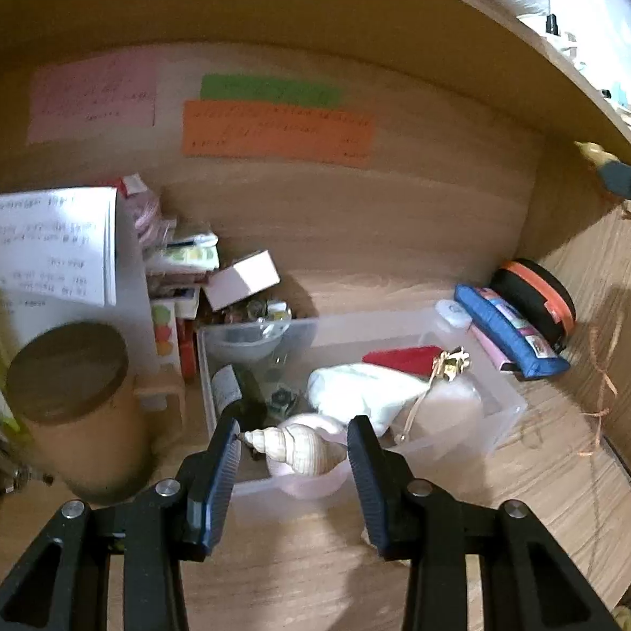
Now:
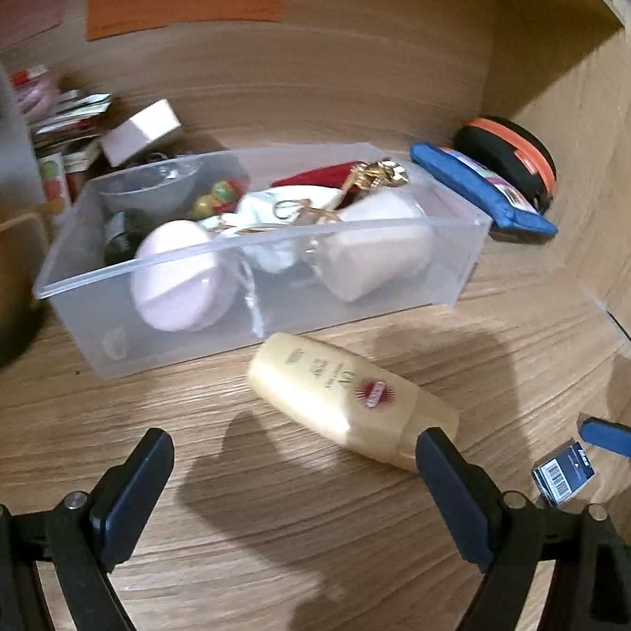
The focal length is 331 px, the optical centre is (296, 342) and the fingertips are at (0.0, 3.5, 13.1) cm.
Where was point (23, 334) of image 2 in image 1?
[141, 478]
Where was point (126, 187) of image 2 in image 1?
[231, 340]
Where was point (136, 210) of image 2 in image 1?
[240, 364]
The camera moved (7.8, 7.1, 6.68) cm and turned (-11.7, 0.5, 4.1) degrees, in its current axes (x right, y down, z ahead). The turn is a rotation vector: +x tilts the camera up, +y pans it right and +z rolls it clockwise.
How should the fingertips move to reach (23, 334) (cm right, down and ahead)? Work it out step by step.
Match in image 1: (141, 478)
Lens distortion: too large to triangulate
Depth by eye ≈ 17.4 cm
Right of the camera ≈ -19.3 cm
Down from the camera ≈ -0.6 cm
From the fingertips = (right, down, depth) - fingertips = (-19.3, -0.6, 17.4) - (0.0, 3.5, 13.1) = (-19.3, -4.1, 4.3) cm
Between the fingers? no
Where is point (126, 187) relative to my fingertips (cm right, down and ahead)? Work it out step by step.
Match in image 1: (231, 340)
Lens distortion: too large to triangulate
Depth by eye ≈ 22.9 cm
Right of the camera ≈ -14.3 cm
Down from the camera ≈ -13.1 cm
From the fingertips = (right, down, depth) - fingertips = (-14.3, -13.1, 22.9) - (0.0, 3.5, 13.1) = (-14.3, -16.6, 9.8) cm
Between the fingers? no
